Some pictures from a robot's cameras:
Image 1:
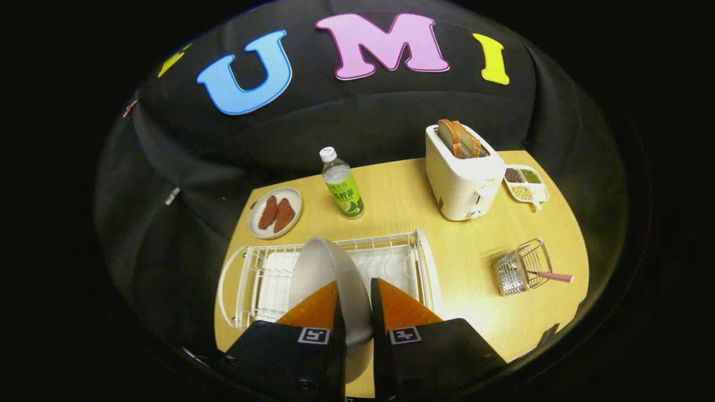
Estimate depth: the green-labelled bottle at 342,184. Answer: 14 inches.
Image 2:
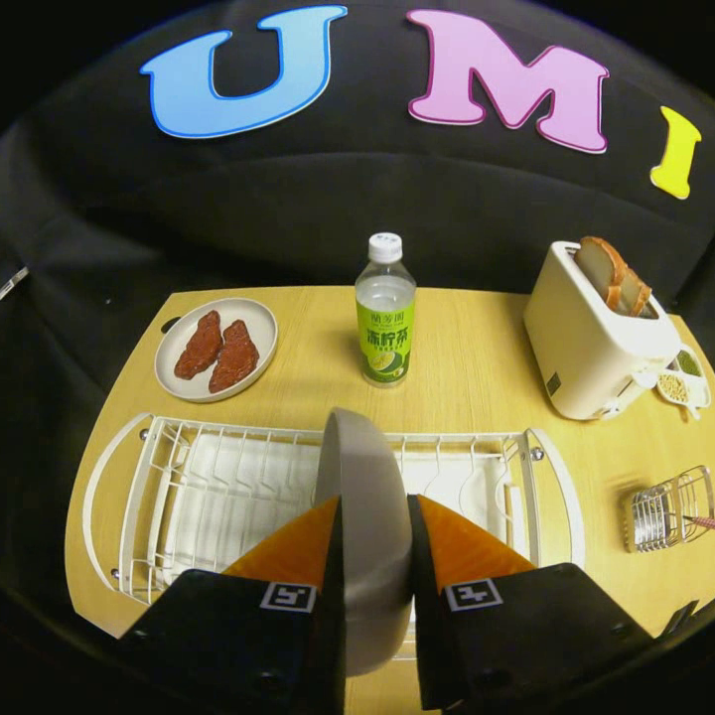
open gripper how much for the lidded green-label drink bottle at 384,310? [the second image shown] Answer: 2 inches.
